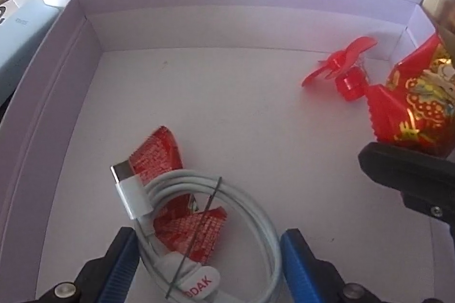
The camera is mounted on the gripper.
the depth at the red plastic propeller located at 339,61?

14.5 cm.

